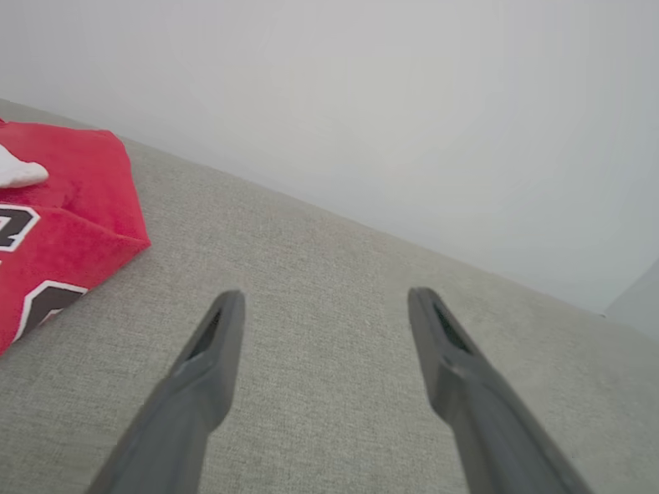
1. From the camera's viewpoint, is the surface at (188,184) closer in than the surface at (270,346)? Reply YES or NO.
NO
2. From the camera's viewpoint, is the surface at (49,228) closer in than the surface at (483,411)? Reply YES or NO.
NO
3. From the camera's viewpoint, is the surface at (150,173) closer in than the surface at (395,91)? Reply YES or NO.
YES
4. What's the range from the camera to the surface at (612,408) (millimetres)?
343 mm
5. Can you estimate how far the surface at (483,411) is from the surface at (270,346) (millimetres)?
197 mm
